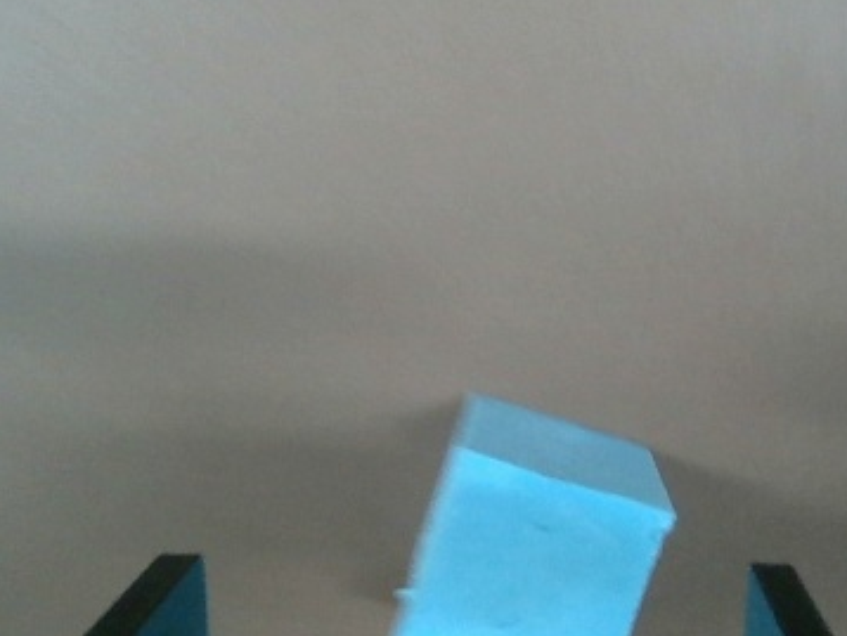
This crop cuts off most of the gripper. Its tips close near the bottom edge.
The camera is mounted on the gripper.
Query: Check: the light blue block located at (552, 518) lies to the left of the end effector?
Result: No.
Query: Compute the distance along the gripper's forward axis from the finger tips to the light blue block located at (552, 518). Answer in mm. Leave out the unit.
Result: 68
